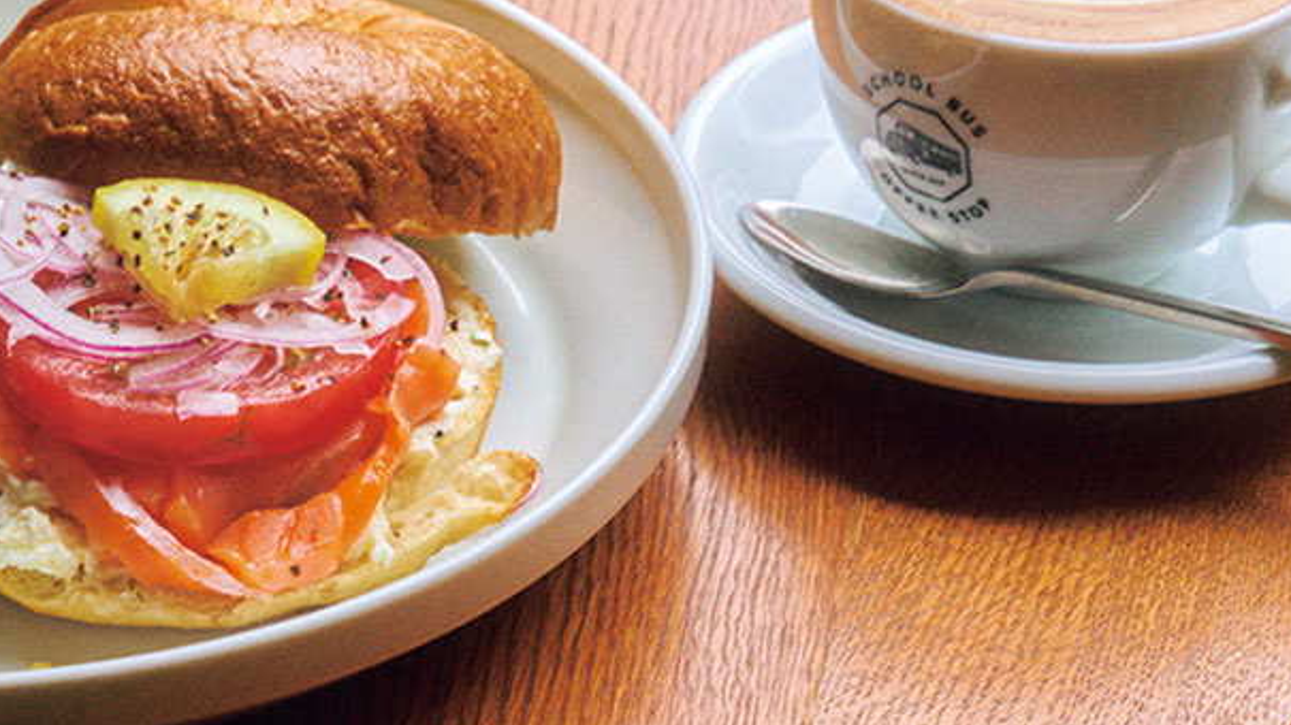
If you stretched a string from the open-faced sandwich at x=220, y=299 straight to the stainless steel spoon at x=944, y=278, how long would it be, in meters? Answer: 0.146 meters
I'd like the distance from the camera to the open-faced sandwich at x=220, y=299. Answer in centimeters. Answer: 55.2 centimeters
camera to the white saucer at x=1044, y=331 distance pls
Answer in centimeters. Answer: 58.8 centimeters
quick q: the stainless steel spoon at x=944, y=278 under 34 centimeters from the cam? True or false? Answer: False
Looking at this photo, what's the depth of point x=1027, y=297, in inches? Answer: 23.6 inches
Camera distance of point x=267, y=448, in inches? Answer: 21.5 inches
